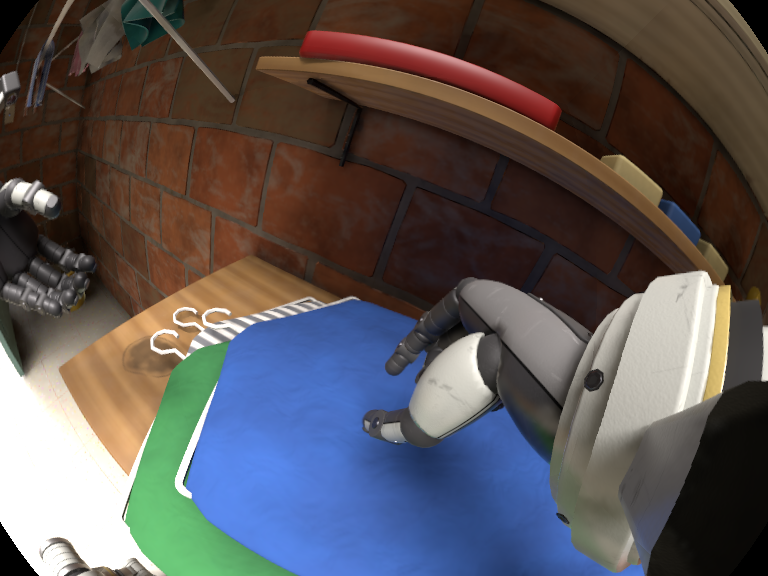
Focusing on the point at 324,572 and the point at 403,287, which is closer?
the point at 324,572

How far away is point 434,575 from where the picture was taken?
115mm

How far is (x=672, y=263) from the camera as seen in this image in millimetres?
275

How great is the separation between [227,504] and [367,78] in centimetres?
39.6

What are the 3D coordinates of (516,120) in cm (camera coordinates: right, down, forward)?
(12.5, -15.8, 20.1)

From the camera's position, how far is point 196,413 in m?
0.206

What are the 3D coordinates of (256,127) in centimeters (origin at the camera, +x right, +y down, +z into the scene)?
(-27.9, -35.1, 47.6)

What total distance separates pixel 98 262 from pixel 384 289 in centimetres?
193.5

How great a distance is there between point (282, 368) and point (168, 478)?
0.563ft

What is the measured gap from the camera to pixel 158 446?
159 millimetres

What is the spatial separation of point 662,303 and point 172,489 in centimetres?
30.2

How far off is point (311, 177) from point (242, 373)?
0.394 metres

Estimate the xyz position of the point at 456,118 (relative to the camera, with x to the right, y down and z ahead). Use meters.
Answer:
(0.084, -0.196, 0.264)

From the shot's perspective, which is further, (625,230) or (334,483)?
(625,230)

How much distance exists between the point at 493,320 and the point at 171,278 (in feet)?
3.481

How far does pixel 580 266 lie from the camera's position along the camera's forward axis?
0.415 m

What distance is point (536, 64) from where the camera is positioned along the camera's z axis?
29.6 cm

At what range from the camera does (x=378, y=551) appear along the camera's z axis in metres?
0.130

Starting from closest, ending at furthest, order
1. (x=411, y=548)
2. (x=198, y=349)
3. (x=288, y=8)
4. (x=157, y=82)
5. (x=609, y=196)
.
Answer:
(x=411, y=548) → (x=609, y=196) → (x=198, y=349) → (x=288, y=8) → (x=157, y=82)

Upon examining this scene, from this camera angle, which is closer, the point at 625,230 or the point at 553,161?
the point at 553,161

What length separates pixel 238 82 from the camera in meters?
0.439

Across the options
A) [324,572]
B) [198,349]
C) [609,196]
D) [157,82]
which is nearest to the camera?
[324,572]

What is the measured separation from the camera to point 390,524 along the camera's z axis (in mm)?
152
